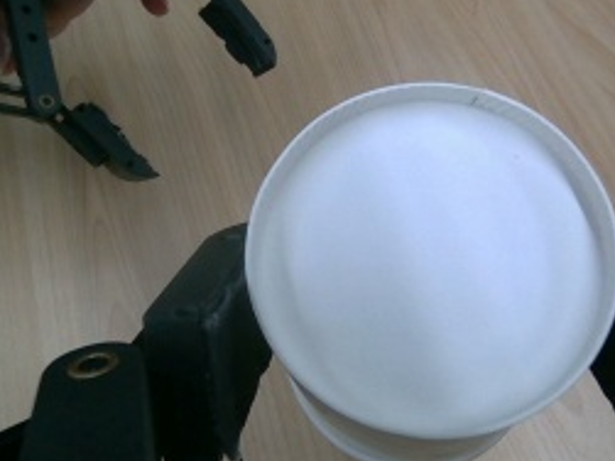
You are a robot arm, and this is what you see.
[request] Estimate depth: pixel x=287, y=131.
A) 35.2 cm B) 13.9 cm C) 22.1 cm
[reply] A) 35.2 cm
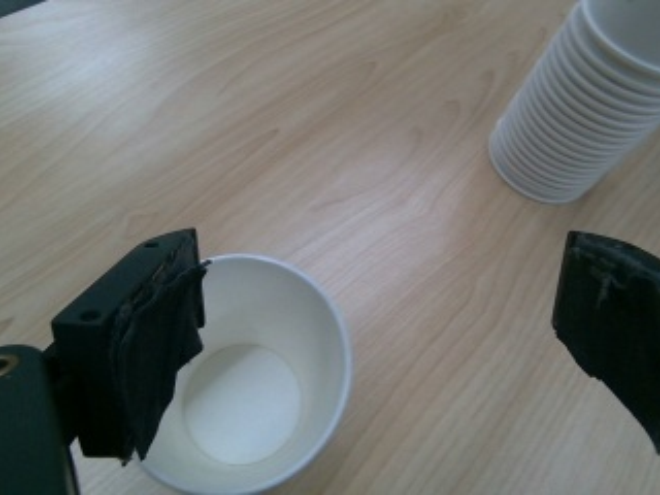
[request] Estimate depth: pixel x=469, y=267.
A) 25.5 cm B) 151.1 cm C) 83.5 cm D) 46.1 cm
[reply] A) 25.5 cm
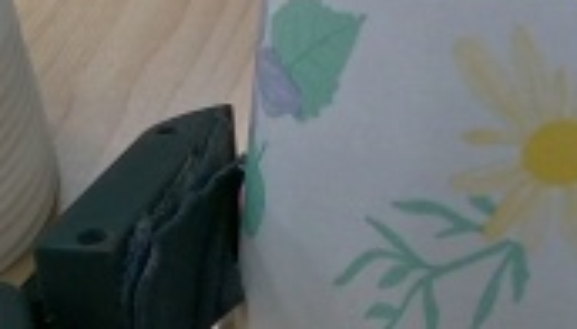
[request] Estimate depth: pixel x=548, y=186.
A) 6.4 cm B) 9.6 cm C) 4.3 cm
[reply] A) 6.4 cm
